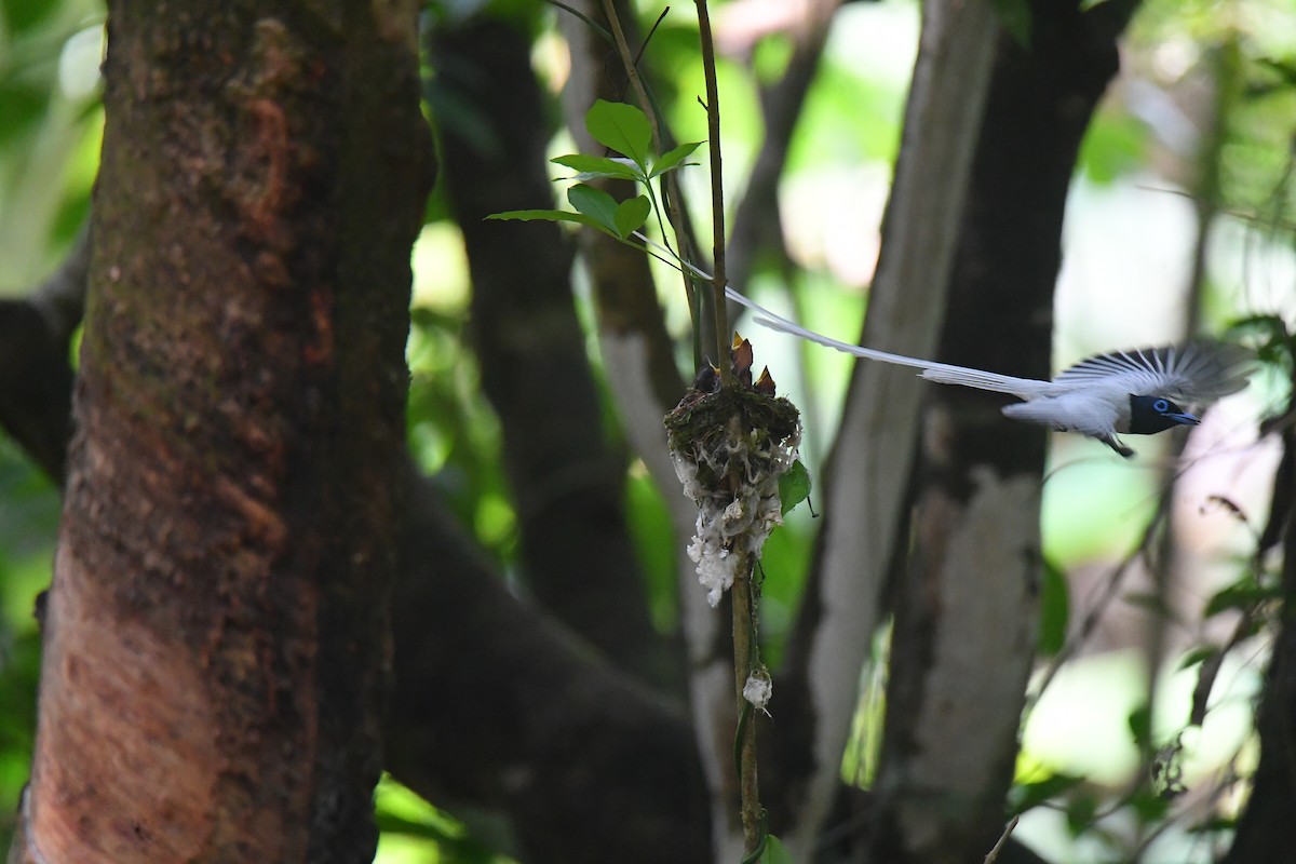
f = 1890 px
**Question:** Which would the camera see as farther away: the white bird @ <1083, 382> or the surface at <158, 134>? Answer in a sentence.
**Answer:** Measured from the camera, the farther of the white bird @ <1083, 382> and the surface at <158, 134> is the surface at <158, 134>.

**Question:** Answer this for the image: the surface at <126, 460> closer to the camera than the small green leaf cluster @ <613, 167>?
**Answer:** No.

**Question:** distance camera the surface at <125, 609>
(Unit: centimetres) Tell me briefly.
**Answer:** The camera depth at the surface at <125, 609> is 146 cm.

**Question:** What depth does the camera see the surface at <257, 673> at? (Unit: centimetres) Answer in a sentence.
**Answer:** The distance from the camera to the surface at <257, 673> is 144 cm.

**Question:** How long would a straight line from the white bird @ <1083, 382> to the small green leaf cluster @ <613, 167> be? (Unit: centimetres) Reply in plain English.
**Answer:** Straight-line distance, the white bird @ <1083, 382> to the small green leaf cluster @ <613, 167>: 32 cm.

